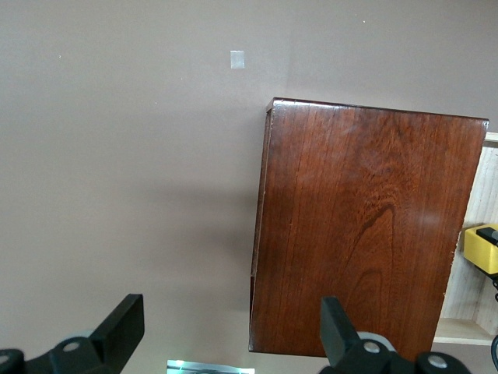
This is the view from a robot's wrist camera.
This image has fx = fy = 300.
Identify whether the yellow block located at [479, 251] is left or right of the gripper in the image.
right
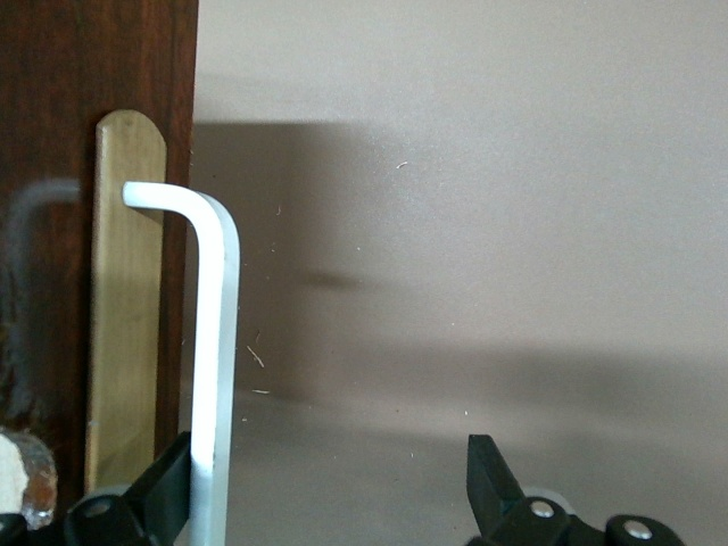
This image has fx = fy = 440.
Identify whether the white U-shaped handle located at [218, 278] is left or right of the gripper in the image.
left
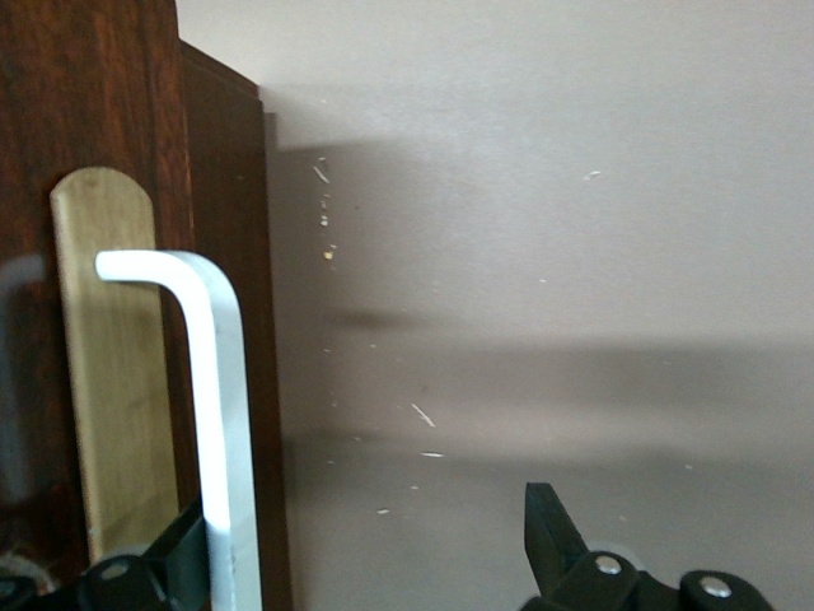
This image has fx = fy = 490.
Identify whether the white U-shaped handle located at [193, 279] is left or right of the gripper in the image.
left
